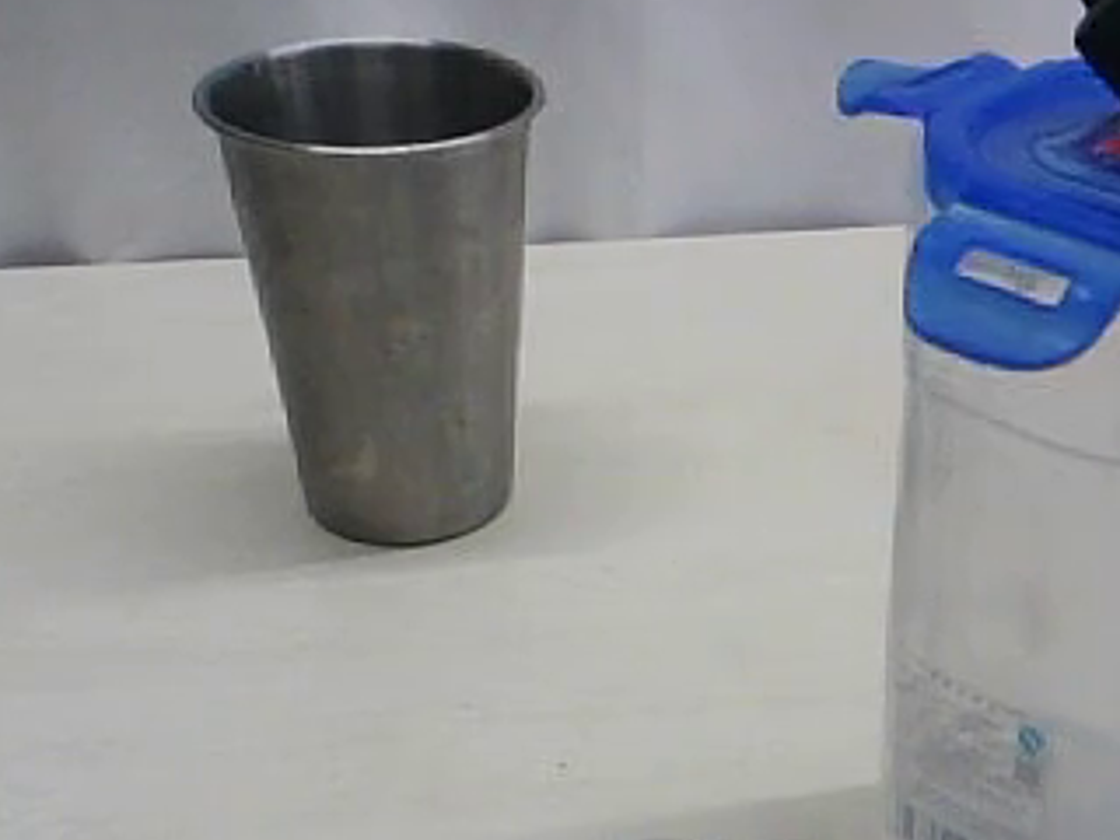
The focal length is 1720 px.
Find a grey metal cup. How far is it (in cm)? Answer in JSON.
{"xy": [379, 155], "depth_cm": 42.5}
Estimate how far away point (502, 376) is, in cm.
49.7
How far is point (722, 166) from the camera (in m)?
0.692
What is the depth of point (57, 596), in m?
0.481
